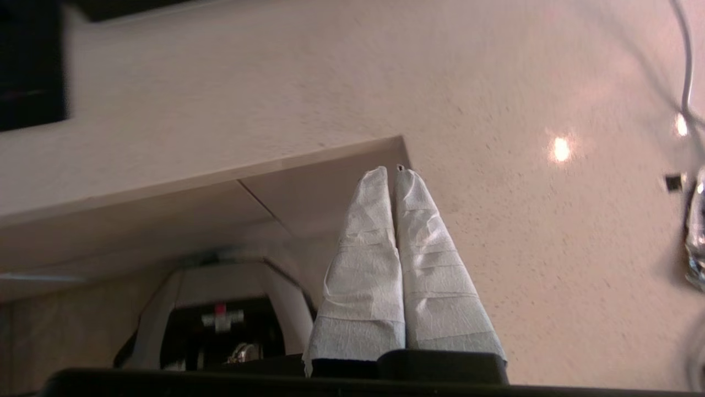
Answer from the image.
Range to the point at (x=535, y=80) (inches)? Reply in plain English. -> The z-distance from the camera to the point at (x=535, y=80) is 18.4 inches.
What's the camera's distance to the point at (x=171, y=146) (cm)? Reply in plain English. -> The distance between the lens and the point at (x=171, y=146) is 42.4 centimetres.
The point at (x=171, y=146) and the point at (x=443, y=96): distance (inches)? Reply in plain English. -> The straight-line distance between the point at (x=171, y=146) and the point at (x=443, y=96) is 13.5 inches.
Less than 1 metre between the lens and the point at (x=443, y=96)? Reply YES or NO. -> YES.
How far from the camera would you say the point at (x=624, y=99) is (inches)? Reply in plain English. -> The point at (x=624, y=99) lies at roughly 17.9 inches from the camera.
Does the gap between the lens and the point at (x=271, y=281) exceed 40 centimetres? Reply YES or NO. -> YES.
